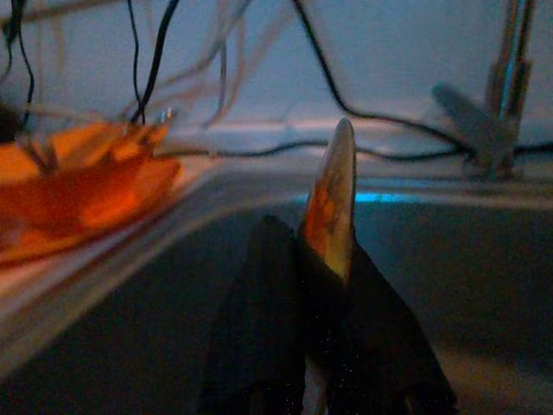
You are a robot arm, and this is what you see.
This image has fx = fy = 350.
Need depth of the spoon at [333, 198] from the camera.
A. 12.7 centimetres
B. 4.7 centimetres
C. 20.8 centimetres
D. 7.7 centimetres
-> D
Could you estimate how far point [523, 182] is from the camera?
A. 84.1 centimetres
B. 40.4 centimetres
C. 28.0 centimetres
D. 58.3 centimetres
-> C
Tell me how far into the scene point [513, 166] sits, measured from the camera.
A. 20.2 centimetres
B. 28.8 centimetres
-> B
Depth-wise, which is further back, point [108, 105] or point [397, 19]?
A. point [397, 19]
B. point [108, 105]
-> B
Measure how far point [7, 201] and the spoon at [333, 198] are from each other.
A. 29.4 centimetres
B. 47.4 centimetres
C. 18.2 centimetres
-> A
